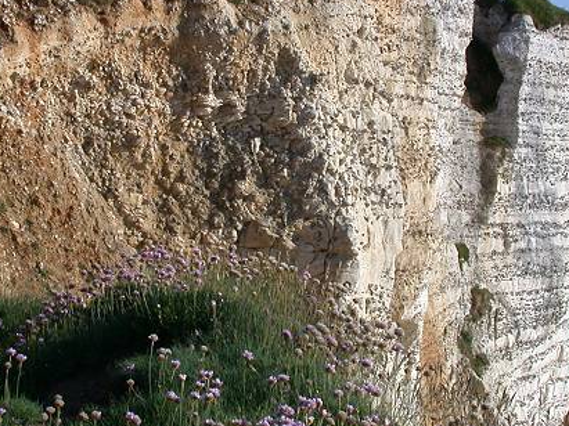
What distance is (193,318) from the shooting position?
7402 mm

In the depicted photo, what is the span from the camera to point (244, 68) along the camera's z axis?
14349 mm

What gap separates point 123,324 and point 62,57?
629cm

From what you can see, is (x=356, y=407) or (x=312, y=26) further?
(x=312, y=26)

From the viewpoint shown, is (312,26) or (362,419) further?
(312,26)

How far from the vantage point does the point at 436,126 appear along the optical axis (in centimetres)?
1806

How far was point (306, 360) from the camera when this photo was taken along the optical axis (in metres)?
6.67

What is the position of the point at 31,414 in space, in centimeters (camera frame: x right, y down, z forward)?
(-136, 108, 615)

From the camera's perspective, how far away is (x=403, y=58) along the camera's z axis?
17.1m

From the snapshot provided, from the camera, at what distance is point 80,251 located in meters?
12.4

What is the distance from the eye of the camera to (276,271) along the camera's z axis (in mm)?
9952

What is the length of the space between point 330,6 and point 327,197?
9.45ft

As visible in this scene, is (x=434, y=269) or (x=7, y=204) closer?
(x=7, y=204)

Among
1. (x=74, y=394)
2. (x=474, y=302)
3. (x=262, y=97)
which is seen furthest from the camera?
(x=474, y=302)

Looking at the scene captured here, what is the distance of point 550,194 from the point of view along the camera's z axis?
2218 centimetres

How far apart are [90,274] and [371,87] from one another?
323 inches

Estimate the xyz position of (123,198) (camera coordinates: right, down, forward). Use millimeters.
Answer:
(-1854, -168, 13180)

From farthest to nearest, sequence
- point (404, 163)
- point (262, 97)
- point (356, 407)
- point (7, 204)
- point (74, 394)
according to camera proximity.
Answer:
point (404, 163) → point (262, 97) → point (7, 204) → point (74, 394) → point (356, 407)

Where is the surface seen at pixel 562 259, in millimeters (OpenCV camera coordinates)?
(5423, 900, 22416)

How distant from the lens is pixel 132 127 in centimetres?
1348

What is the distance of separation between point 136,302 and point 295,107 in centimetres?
699

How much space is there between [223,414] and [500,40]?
16859 mm

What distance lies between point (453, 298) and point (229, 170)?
634 centimetres
